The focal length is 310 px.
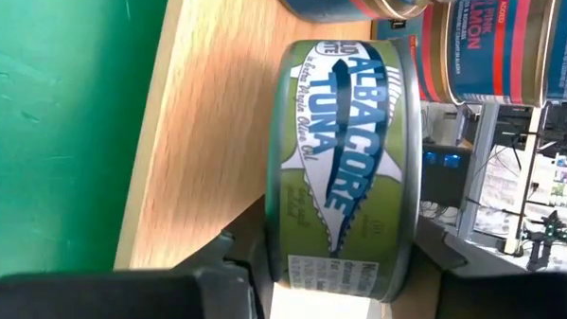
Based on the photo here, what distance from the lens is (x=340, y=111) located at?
6.9 cm

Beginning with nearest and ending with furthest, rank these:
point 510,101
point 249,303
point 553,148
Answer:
point 249,303, point 510,101, point 553,148

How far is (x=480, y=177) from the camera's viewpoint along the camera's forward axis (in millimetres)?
2486

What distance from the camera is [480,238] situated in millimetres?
2485

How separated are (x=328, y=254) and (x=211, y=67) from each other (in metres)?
0.074

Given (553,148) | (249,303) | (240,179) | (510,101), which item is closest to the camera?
(249,303)

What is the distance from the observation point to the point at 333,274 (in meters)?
0.076

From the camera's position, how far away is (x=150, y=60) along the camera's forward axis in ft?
0.438

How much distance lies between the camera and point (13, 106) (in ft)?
0.340

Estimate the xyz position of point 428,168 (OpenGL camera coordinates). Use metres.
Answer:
(1.179, -0.069, -2.476)

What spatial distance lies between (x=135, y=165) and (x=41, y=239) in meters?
0.051

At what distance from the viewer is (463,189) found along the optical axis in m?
2.324

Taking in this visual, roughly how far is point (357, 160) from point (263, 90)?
69 mm

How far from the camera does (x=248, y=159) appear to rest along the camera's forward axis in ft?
0.412

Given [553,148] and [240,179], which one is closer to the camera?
[240,179]

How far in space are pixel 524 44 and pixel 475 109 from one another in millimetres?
3124

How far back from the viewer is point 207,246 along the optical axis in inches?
2.71

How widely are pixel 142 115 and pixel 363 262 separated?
111 millimetres

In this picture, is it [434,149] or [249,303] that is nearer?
[249,303]

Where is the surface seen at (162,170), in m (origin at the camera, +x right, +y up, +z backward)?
(-0.040, -0.004, -0.101)

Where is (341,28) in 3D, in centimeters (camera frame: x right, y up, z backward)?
(3.0, 6.7, -15.6)

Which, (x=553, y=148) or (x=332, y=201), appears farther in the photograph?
(x=553, y=148)

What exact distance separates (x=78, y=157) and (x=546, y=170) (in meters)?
3.032
